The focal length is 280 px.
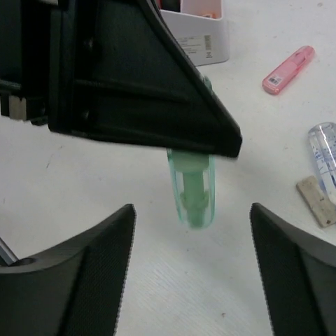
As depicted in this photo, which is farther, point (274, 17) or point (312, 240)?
point (274, 17)

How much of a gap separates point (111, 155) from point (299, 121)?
0.253 meters

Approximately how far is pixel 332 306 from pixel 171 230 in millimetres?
271

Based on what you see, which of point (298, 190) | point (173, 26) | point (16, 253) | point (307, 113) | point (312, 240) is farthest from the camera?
point (16, 253)

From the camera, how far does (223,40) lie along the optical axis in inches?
14.28

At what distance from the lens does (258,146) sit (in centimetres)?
32.9

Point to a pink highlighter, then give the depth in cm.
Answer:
(288, 70), 34.4 cm

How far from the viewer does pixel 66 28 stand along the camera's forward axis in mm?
108

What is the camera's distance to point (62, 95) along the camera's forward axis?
0.384 feet

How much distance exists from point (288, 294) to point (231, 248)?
0.212 metres

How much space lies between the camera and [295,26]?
0.383m

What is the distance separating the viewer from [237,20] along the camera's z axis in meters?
0.424

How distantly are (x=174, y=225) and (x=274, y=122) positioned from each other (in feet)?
0.582

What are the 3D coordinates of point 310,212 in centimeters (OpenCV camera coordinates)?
(15.2, 4.8, 28.0)

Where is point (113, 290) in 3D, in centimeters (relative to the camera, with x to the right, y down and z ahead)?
(-2.2, 5.0, 11.4)

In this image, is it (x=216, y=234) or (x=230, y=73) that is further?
(x=230, y=73)

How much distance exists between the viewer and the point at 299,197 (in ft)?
0.951

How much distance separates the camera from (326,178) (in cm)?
27.2
